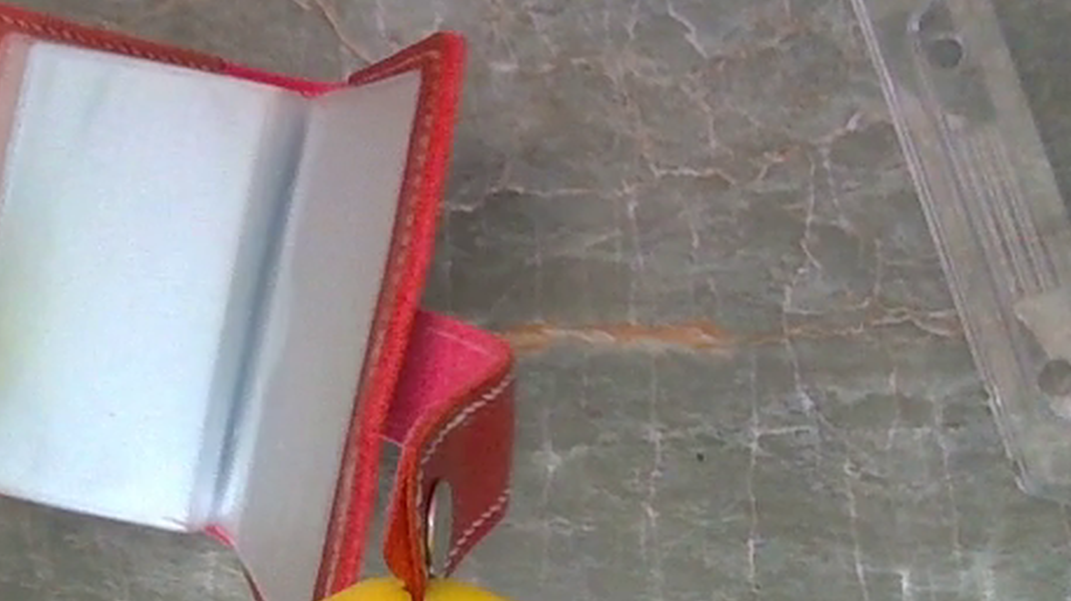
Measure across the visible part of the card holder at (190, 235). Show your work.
True size ≈ 10.1 cm
Edge pixels: (178, 529), (215, 60)
Size in the image = √((215 - 178)² + (529 - 60)²) = 470 px
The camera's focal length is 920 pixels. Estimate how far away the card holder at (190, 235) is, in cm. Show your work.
Depth = focal length × true size / size in the image = 920 × 10.1 / 470 = 19.8 cm
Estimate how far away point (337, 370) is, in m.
0.153
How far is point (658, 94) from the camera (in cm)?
18.3
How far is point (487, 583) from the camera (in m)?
0.188
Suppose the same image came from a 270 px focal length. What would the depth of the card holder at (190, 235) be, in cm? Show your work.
Depth = focal length × true size / size in the image = 270 × 10.1 / 470 = 5.8 cm
